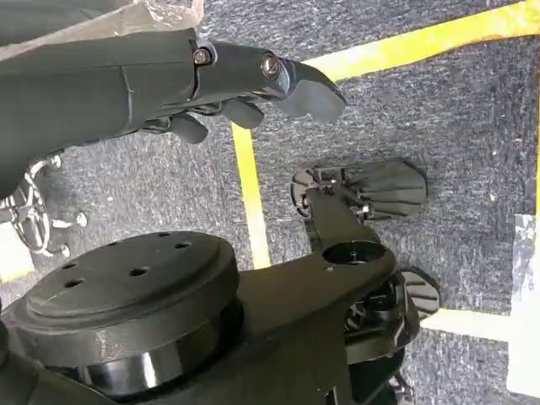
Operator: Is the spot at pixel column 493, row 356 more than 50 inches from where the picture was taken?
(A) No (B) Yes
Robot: (A)
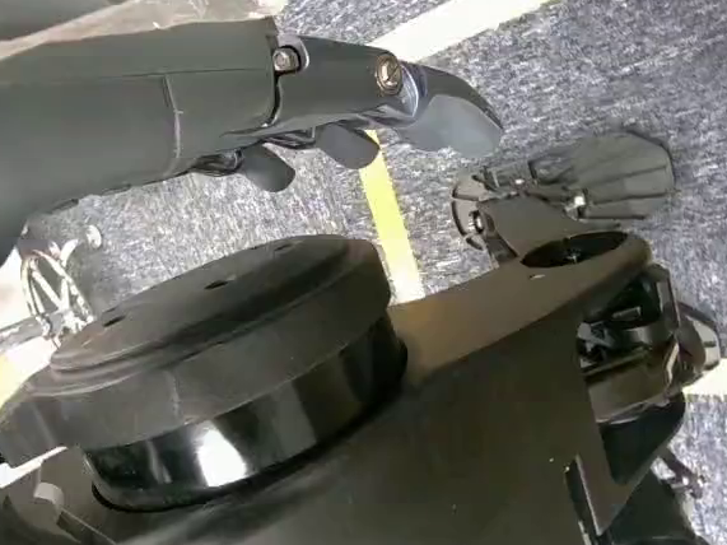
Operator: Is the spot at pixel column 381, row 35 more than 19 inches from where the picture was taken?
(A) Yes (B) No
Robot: (A)
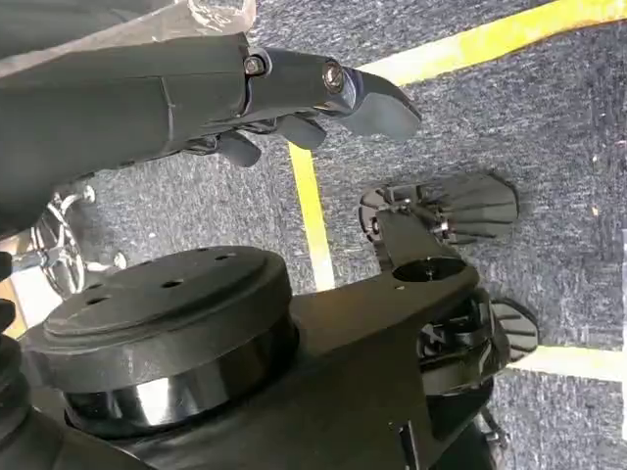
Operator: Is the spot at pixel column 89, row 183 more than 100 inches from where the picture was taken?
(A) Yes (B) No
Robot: (B)
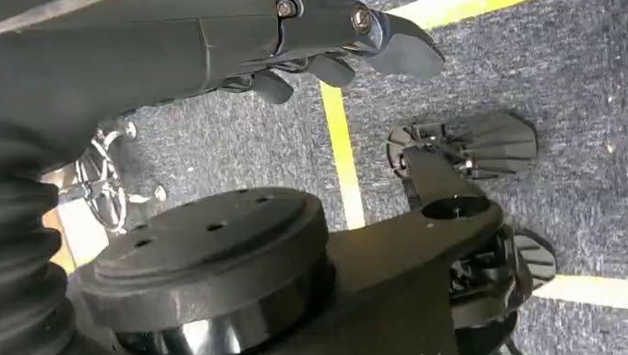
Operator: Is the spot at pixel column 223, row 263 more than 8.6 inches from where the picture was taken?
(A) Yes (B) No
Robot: (B)
